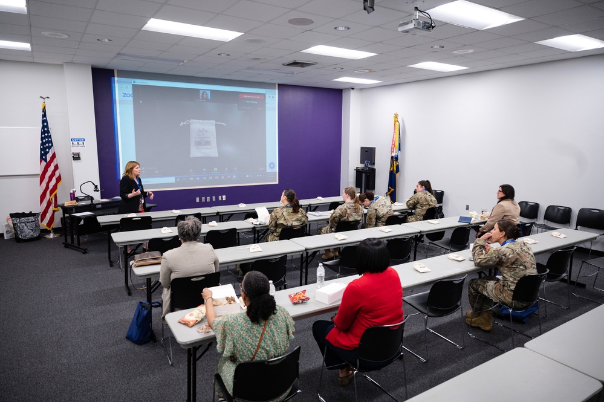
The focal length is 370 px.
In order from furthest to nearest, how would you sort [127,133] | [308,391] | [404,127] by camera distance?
1. [404,127]
2. [127,133]
3. [308,391]

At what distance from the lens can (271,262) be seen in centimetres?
379

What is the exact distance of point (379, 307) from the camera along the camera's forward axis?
250 cm

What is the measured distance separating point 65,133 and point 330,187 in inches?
274

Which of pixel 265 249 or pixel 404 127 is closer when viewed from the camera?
pixel 265 249

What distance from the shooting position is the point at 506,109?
7.55 meters

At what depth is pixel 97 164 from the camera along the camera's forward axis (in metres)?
7.75

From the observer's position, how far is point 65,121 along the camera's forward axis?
7746 millimetres

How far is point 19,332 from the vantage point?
3.72m

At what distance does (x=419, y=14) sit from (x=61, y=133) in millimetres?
7275

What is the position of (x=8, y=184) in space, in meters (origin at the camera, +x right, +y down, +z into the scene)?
(-5.79, -0.32, 7.33)

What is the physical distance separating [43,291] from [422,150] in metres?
8.21

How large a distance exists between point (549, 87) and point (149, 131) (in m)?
8.16

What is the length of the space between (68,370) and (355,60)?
6.21 metres

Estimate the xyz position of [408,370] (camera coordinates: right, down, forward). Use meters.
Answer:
(0.93, 1.48, 3.24)

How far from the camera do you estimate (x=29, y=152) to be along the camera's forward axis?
7379 millimetres

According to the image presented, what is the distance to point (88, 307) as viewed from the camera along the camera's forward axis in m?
4.32

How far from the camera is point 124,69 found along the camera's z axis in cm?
785

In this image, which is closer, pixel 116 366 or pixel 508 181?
pixel 116 366

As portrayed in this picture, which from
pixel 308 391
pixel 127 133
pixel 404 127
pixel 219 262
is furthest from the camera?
pixel 404 127

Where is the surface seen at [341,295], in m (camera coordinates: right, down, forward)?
(0.32, 0.76, 2.99)

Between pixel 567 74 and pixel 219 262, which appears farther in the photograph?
pixel 567 74

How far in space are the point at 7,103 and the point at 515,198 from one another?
33.3 ft
